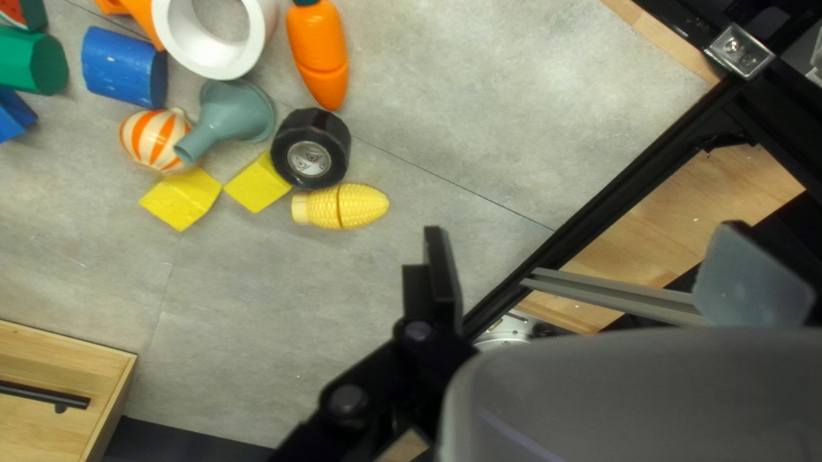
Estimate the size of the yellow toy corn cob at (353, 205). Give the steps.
Actual span ≈ 8.0 cm
Edge pixels: (291, 209), (389, 204)
Span in pixels = √((389 − 291)² + (209 − 204)²) = 98 px
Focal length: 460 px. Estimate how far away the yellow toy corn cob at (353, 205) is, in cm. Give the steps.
Distance from the camera = focal length × actual span ÷ span in pixels = 460 × 8.0 ÷ 98 = 37.6 cm
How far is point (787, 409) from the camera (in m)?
0.068
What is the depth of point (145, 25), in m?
0.294
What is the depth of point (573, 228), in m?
0.405
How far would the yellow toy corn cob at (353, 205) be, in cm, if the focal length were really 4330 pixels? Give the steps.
Distance from the camera = focal length × actual span ÷ span in pixels = 4330 × 8.0 ÷ 98 = 353.5 cm
